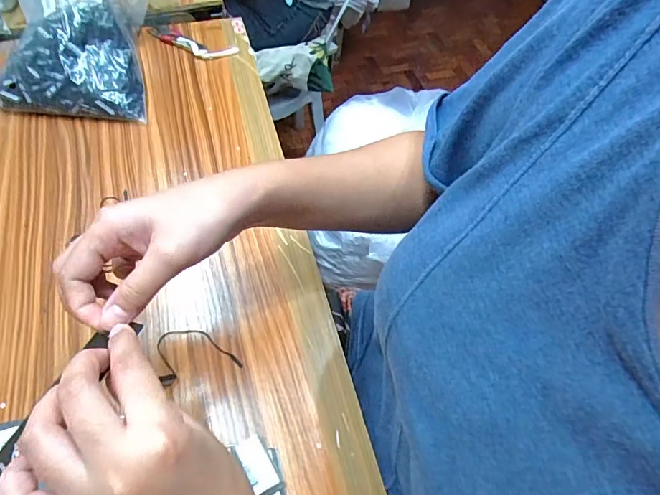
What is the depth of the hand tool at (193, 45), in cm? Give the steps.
Edge pixels: (147, 29), (237, 54)
Real size across the view ~ 12.8 cm
Apparent size = sqrt((237 - 147)**2 + (54 - 29)**2) = 93 px
Focal length ~ 440 px
Depth = focal length * real size / apparent size = 440 * 12.8 / 93 = 60.6 cm
